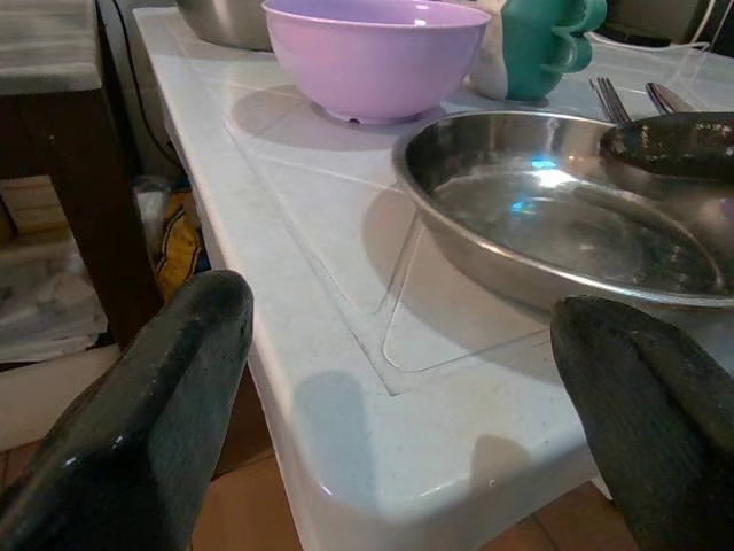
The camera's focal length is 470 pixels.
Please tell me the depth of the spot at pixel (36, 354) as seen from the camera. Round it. ~74 centimeters.
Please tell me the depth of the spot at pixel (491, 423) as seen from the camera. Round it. ~12 centimeters.
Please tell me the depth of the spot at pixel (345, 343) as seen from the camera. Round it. ~15 centimeters.
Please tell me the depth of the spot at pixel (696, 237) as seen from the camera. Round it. ~21 centimeters.
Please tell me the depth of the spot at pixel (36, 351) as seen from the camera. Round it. ~74 centimeters.
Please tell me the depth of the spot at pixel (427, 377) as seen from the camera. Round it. ~14 centimeters.
